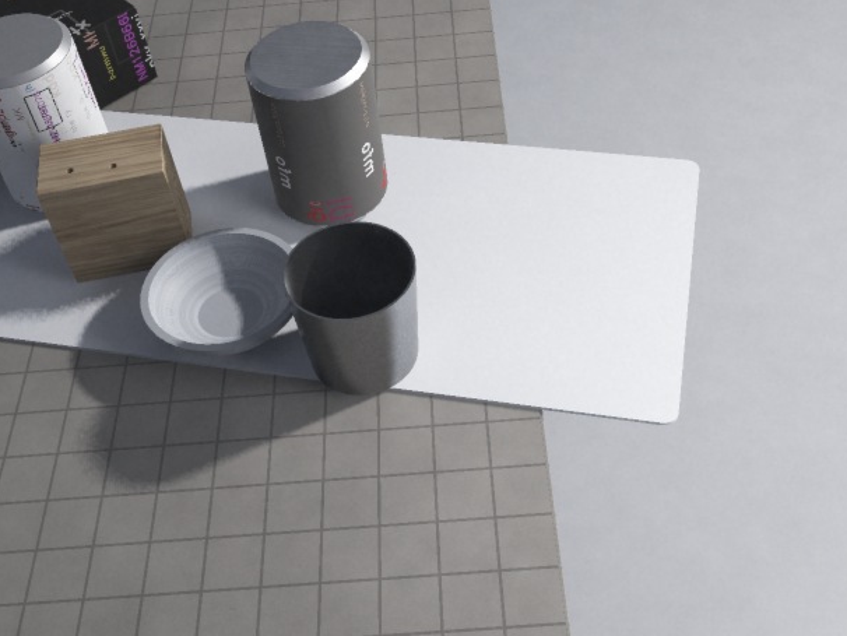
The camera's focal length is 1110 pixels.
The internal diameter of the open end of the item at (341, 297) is 7 cm.
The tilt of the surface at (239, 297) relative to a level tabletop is 0°.
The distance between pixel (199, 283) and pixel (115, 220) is 6 cm.
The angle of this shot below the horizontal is 50°.
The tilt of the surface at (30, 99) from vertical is 0°.
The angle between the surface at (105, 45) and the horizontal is 90°.
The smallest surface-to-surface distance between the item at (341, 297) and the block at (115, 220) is 10 cm.
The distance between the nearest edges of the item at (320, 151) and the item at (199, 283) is 3 cm.
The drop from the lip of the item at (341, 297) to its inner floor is 6 cm.
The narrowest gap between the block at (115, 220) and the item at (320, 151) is 6 cm.
